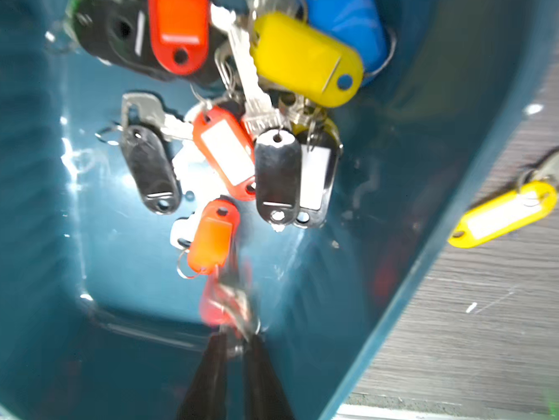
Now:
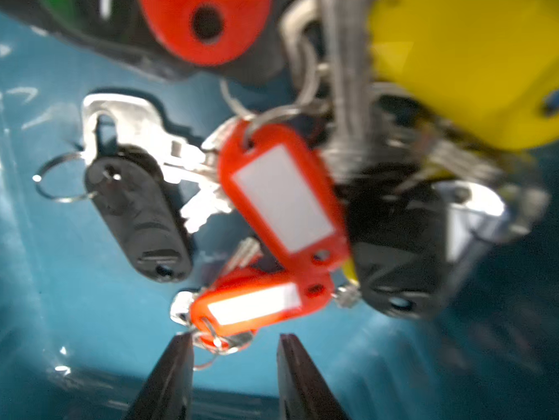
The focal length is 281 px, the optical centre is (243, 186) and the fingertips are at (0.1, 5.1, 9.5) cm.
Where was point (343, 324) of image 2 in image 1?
[282, 248]
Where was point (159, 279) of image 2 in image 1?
[160, 213]
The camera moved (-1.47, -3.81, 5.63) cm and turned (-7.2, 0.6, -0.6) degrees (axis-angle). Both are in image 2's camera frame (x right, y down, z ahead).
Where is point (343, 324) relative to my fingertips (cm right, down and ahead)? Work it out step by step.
In image 1: (282, 248)
Lens distortion: small
Corrected for the turn = (282, 248) rotated by (7.2, -0.6, 0.6) degrees = (278, 212)
Shift in y = 212 - 324 = -112 px
Pixels from centre = 212 - 186 = 26 px
Depth = (focal length * move down - pixels from centre * move ahead) / shift = (281 * (-3.81) - 26 * 5.63) / (-112) = (-1070.61 - 146.38) / (-112) = -1216.99 / (-112) = 10.9 cm
Right of the camera: about 3.9 cm
Down from the camera: about 5.0 cm
Offset = (right, down, depth) - fingertips = (3.9, 5.0, 10.9) - (0.1, 5.1, 9.5) = (3.8, -0.1, 1.4) cm
Between the fingers? maybe
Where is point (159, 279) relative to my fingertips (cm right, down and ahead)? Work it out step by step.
In image 1: (160, 213)
Lens distortion: small
Corrected for the turn = (160, 213) rotated by (7.2, -0.6, 0.6) degrees = (157, 177)
Shift in y = 177 - 279 = -102 px
Pixels from centre = 177 - 186 = -9 px
Depth = (focal length * move down - pixels from centre * move ahead) / shift = (281 * (-3.81) - (-9) * 5.63) / (-102) = (-1070.61 - (-50.67)) / (-102) = -1019.94 / (-102) = 10.0 cm
Right of the camera: about -3.0 cm
Down from the camera: about 3.1 cm
Offset = (right, down, depth) - fingertips = (-3.0, 3.1, 10.0) - (0.1, 5.1, 9.5) = (-3.1, -2.0, 0.5) cm
Between the fingers? maybe
